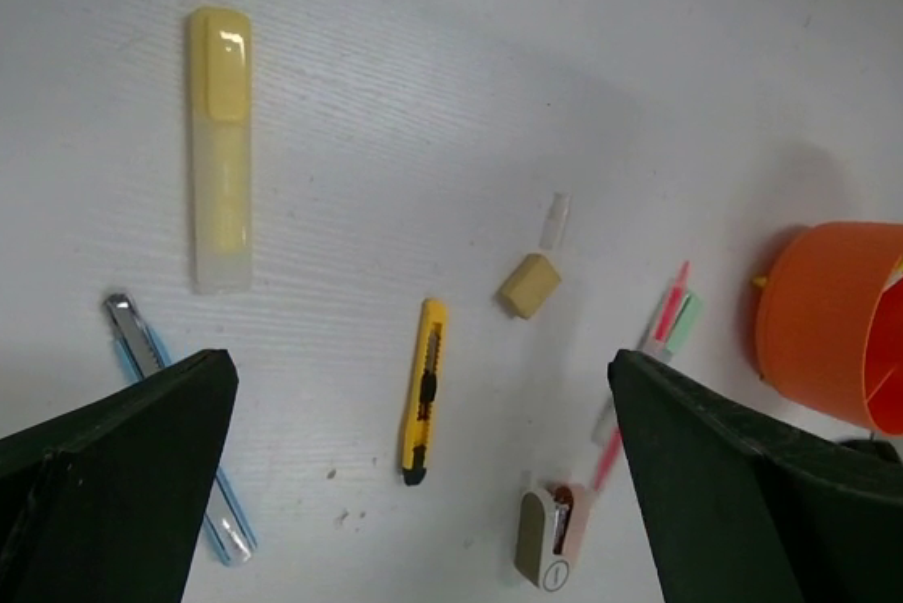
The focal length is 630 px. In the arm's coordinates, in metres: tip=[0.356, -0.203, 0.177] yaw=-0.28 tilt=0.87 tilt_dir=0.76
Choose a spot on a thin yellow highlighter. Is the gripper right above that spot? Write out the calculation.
Thin yellow highlighter: pixel (222, 33)
Going straight down, the gripper lands at: (253, 278)
Gap right in the image ≈ -0.010 m
Gap up in the image ≈ 0.102 m
Image right, in the arm's axes = (cos(yaw), sin(yaw)) = (cos(-0.28), sin(-0.28)) = (0.961, -0.276)
Image up, in the arm's axes = (-sin(yaw), cos(yaw)) = (0.276, 0.961)
Move = gap right · image right + gap up · image up = -0.010 · (0.961, -0.276) + 0.102 · (0.276, 0.961) = (0.019, 0.101) m
New position = tip + move = (0.356, -0.203) + (0.019, 0.101) = (0.375, -0.102) m
Length of the move = √(0.019² + 0.101²) = 0.103 m
Lined up (within 0.02 m)? 0.103 ≥ 0.02, so no
